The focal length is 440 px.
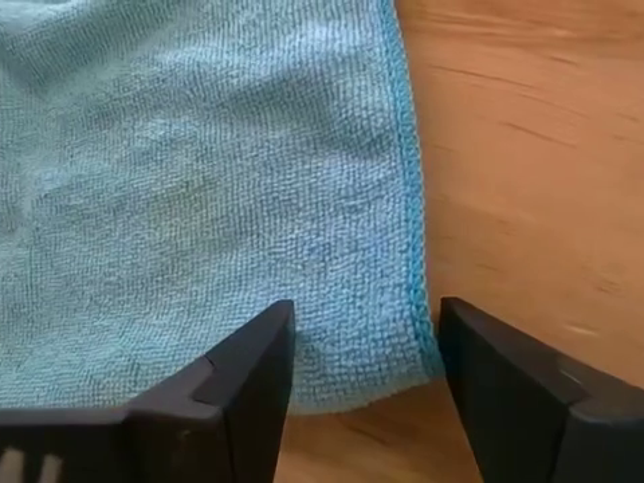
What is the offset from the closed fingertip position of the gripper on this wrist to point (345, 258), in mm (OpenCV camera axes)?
(-7, -15, 3)

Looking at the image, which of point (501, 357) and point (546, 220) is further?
point (546, 220)

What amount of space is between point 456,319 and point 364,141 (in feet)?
0.169

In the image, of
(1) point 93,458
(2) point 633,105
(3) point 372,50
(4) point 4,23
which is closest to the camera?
(1) point 93,458

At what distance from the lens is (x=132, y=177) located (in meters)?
0.144

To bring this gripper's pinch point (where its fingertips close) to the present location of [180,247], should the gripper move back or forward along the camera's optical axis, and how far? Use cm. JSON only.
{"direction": "forward", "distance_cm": 2.7}

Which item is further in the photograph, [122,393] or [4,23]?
[4,23]

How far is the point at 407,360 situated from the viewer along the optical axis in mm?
99

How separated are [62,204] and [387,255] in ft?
0.389

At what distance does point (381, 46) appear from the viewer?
116mm

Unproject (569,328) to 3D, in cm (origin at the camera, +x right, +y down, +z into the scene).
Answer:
(5.4, 1.9, 9.3)

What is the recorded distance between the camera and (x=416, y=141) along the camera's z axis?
108 millimetres

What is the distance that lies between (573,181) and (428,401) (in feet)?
0.202

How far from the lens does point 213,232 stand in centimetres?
13.1

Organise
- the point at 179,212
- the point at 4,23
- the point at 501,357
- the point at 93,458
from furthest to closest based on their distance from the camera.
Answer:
1. the point at 4,23
2. the point at 179,212
3. the point at 501,357
4. the point at 93,458

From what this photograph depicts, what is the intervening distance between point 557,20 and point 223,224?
10.3cm

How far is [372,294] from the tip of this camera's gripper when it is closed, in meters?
0.007

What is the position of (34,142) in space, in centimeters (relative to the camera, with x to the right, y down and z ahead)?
(-11.0, -3.8, 16.8)

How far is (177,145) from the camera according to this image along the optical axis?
138 millimetres

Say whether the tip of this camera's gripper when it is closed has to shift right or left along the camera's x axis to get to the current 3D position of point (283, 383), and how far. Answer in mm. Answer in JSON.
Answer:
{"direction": "left", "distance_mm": 21}

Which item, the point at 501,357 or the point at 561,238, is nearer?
the point at 501,357

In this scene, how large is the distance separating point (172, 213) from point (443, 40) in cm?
9.4

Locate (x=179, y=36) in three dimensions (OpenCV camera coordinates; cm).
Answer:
(-4.7, -6.7, 14.2)

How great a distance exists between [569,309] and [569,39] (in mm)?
64

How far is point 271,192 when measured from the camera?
0.410 ft

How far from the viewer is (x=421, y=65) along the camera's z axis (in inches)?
4.55

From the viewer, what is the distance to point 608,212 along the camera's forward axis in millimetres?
94
